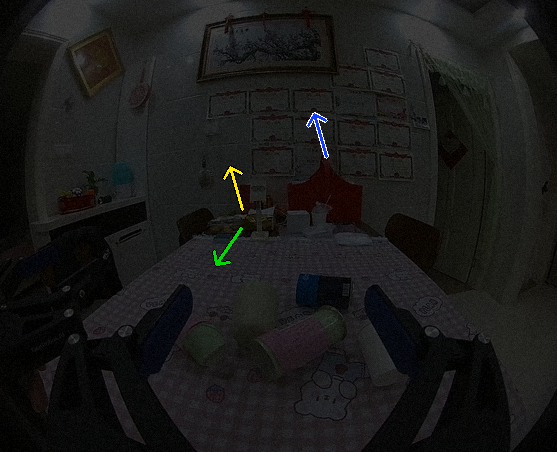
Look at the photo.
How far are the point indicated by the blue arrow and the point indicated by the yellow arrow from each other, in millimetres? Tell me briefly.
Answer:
Just about 647 mm.
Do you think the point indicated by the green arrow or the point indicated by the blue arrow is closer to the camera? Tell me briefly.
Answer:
That's the point indicated by the green arrow.
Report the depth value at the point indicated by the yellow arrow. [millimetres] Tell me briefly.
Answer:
It's about 1355 mm away.
